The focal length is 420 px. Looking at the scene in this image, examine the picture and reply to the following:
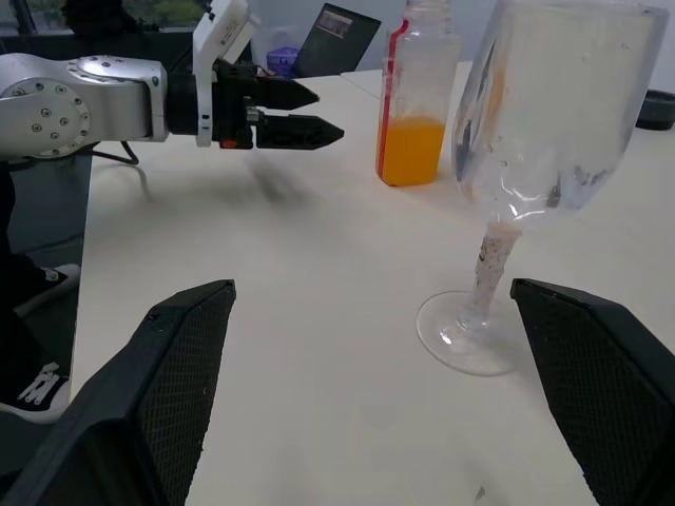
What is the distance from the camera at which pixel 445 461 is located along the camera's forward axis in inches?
7.38

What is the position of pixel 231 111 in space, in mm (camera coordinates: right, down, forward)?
(-80, -112, 329)

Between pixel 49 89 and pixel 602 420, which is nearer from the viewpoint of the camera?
pixel 602 420

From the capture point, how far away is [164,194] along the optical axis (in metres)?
0.382

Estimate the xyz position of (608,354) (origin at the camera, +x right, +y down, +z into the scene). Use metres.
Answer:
(0.047, 0.017, 0.069)

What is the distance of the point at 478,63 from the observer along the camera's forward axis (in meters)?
0.163

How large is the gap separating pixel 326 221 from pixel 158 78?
0.169 meters

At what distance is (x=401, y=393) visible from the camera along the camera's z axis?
0.216m

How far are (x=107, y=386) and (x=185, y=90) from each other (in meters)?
0.307

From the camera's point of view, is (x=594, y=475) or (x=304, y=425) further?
(x=304, y=425)

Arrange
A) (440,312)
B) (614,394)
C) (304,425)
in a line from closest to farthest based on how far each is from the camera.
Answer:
(614,394)
(304,425)
(440,312)

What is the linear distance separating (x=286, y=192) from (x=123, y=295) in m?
0.169

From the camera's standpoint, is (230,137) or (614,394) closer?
(614,394)

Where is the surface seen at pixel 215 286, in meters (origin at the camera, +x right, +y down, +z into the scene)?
(-0.027, 0.008, 0.095)

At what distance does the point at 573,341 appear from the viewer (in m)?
0.079

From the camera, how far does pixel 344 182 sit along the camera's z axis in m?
0.404

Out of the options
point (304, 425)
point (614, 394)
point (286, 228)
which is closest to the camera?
point (614, 394)

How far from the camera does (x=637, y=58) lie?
0.137 metres

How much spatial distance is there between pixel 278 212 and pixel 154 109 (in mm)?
125

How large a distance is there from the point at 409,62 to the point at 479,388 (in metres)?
0.251

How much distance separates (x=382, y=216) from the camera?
14.09 inches

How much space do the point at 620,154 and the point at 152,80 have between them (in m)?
0.302

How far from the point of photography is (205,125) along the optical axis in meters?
0.326
